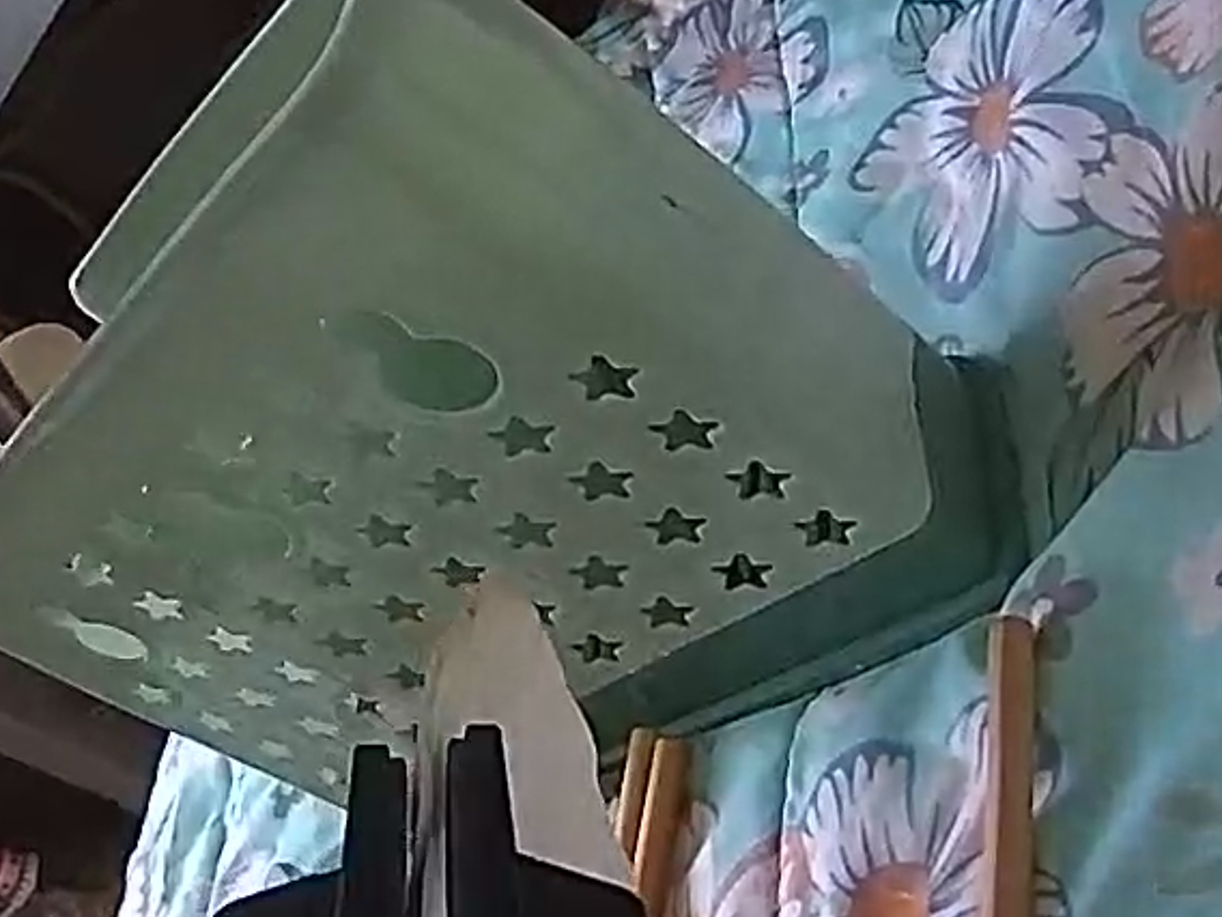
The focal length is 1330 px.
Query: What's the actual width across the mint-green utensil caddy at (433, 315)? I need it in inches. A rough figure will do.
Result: About 6 inches across.
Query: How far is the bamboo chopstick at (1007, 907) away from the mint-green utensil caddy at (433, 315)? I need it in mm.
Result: My estimate is 116 millimeters.
